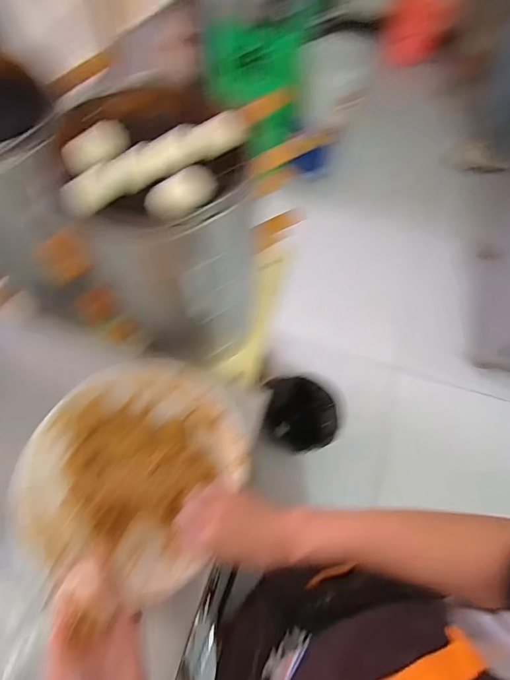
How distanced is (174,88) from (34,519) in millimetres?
557

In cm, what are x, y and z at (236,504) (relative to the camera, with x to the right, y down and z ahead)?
(-1.9, 16.9, 38.9)

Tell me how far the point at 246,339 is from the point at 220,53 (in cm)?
129.1

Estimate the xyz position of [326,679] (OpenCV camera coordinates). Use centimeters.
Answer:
(5.3, 25.1, 28.1)

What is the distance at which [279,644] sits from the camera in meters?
0.425

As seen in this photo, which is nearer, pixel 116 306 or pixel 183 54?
pixel 116 306

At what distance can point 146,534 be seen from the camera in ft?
1.587

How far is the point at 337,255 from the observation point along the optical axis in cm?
168.9

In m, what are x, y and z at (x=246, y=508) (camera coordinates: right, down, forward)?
(-0.008, 0.171, 0.384)

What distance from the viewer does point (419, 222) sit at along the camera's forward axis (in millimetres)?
1856

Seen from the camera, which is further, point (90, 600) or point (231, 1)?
point (231, 1)

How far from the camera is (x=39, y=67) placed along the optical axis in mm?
770

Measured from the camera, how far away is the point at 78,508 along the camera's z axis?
484 mm

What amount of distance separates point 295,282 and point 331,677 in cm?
146.2

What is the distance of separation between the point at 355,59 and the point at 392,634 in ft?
8.483

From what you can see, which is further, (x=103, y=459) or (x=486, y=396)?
(x=486, y=396)

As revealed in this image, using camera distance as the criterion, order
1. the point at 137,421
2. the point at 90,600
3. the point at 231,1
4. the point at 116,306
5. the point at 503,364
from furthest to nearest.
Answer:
the point at 503,364
the point at 231,1
the point at 116,306
the point at 137,421
the point at 90,600

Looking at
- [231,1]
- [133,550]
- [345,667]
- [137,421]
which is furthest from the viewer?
[231,1]

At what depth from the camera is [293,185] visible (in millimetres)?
1764

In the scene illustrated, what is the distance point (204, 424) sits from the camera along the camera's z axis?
0.506 metres

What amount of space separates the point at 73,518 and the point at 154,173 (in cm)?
43.7

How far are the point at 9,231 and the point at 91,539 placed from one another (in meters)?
0.490

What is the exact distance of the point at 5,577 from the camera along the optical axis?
484 millimetres
